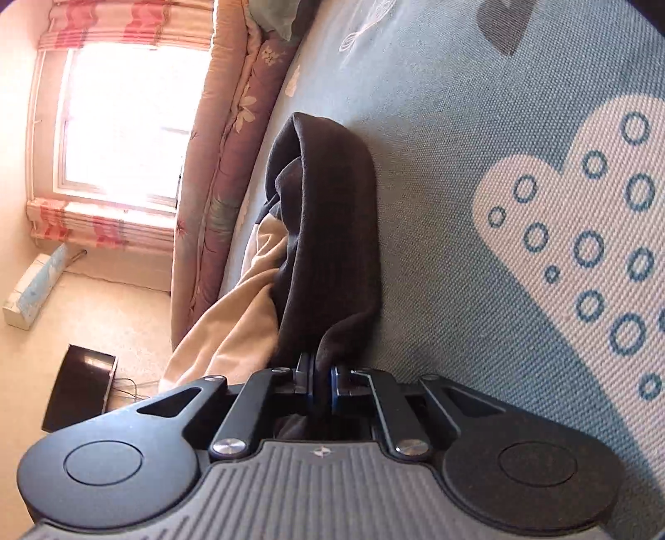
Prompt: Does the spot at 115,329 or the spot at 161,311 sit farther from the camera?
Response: The spot at 161,311 lies farther out.

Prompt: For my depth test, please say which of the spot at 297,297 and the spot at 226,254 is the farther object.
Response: The spot at 226,254 is further.

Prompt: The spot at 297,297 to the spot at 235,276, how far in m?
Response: Estimated: 0.585 meters.

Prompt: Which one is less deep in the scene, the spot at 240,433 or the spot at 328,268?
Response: That's the spot at 240,433.

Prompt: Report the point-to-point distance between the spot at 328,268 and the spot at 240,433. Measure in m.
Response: Roughly 0.102 meters.

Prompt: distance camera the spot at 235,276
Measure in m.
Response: Somewhere near 0.699 meters.

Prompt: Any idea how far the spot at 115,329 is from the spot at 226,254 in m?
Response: Close to 1.795 meters.

